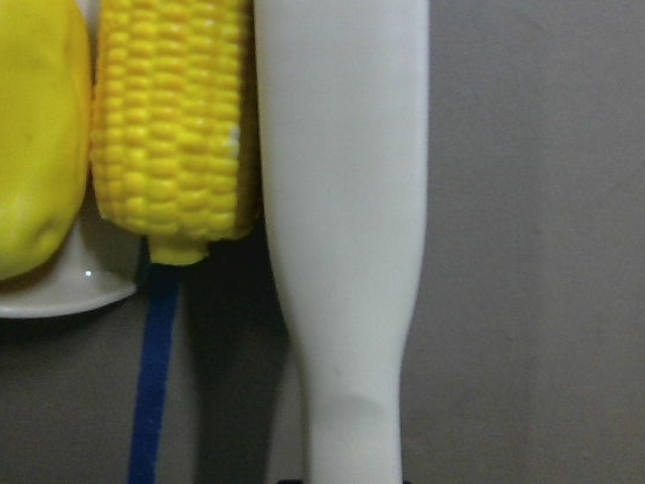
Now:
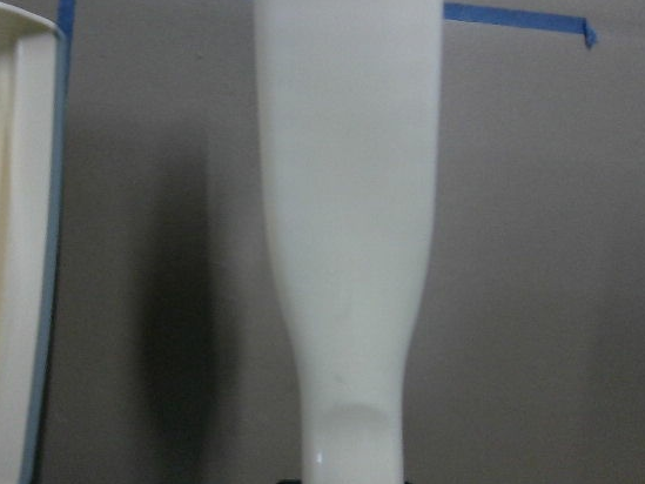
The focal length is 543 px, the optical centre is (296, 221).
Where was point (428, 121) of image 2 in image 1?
moved
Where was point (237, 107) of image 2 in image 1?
out of view
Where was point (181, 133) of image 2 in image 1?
out of view
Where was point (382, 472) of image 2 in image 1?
moved
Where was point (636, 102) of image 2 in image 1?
out of view
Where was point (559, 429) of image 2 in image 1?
out of view
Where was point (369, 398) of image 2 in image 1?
moved
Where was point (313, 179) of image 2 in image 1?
moved
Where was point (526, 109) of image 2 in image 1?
out of view
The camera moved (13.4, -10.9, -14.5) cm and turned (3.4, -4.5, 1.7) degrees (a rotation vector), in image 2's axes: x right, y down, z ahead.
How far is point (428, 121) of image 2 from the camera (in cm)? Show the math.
In image 1: it moved, so can't triangulate
Depth by eye: about 12.0 cm
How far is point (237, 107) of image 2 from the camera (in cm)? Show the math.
In image 1: out of view, so can't triangulate
Depth by eye: about 32.6 cm
